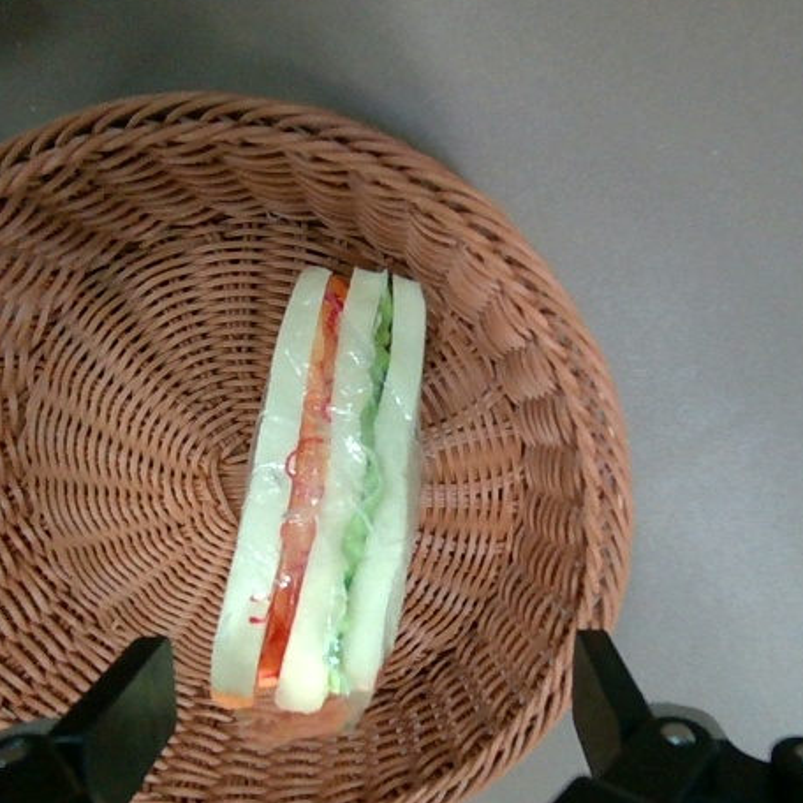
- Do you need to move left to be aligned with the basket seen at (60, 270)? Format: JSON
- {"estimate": true}
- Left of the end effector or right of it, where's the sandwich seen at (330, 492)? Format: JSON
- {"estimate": "left"}
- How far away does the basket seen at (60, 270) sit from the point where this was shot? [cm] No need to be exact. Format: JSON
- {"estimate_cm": 26}
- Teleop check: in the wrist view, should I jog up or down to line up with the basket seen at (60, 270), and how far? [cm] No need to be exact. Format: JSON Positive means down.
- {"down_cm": -9}
